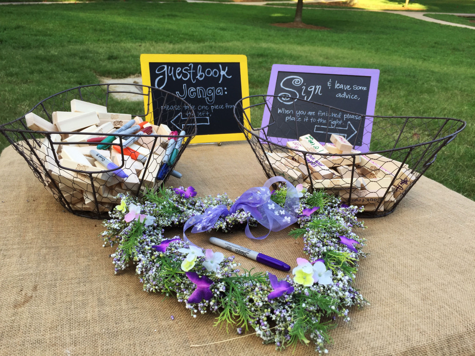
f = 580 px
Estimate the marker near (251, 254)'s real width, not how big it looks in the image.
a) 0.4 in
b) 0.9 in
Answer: a)
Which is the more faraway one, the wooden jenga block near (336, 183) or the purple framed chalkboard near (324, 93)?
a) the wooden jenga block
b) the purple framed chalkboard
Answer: b)
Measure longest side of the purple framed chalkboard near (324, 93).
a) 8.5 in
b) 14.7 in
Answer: a)
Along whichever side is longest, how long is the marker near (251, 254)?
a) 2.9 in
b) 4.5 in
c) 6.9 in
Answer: b)
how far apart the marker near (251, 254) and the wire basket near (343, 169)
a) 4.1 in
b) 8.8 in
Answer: b)
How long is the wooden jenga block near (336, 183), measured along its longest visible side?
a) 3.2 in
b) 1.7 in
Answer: a)
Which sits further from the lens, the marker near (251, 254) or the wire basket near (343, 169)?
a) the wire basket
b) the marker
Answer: a)
